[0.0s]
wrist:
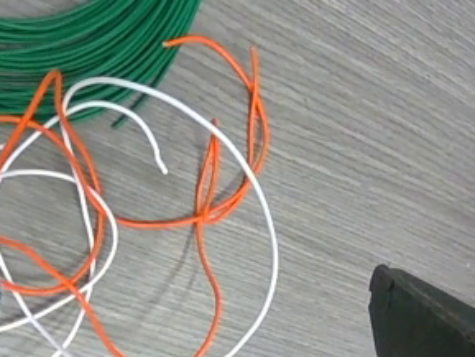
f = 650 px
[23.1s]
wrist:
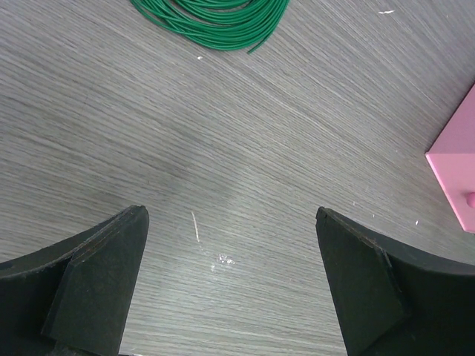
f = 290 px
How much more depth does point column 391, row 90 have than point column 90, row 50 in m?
0.131 m
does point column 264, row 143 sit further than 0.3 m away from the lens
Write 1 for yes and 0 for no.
0
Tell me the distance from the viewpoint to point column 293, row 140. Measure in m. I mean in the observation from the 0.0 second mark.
0.283 m
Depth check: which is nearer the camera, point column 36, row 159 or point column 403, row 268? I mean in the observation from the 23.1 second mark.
point column 403, row 268
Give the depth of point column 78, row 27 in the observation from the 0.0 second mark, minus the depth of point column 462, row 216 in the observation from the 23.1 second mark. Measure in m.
-0.153 m
